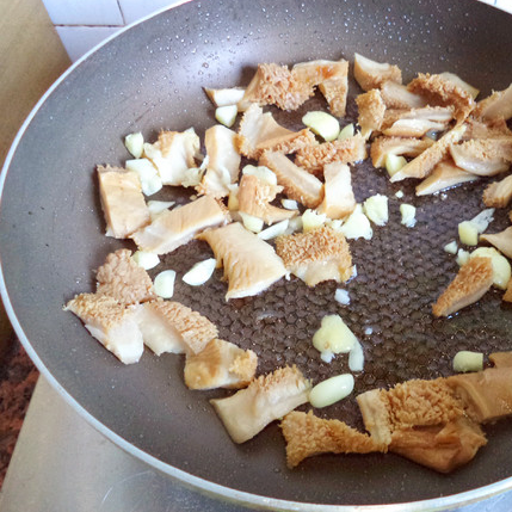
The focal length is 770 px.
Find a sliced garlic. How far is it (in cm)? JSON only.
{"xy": [331, 390], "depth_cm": 33.5}
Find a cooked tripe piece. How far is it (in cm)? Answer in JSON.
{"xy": [505, 390], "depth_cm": 32.0}
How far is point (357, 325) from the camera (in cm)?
36.0
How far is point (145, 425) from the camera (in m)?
0.317
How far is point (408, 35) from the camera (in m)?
0.448
